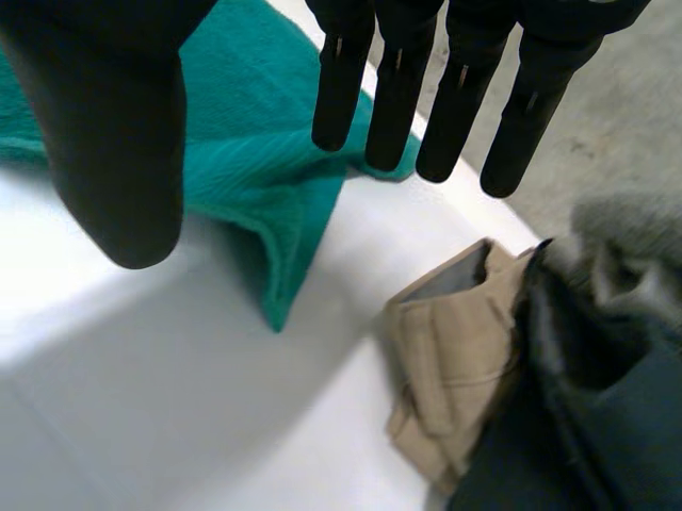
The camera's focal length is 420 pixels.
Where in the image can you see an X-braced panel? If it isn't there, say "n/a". n/a
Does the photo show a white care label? No
